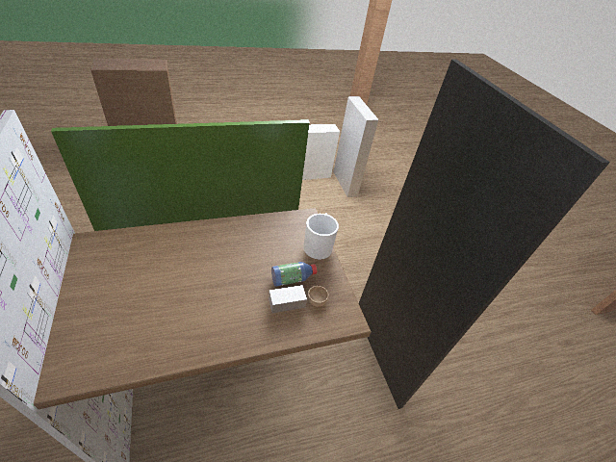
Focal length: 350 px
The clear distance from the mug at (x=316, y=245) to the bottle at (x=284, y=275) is 2.0 in.
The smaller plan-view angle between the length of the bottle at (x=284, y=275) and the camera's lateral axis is 18°.
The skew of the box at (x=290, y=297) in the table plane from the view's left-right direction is 15°.
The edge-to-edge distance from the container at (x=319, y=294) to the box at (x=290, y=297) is 0.5 in.
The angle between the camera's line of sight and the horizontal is 44°.
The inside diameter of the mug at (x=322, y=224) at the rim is 3.5 in.
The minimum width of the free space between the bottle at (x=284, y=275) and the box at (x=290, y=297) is 0.9 in.
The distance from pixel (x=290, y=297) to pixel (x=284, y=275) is 2.7 in.
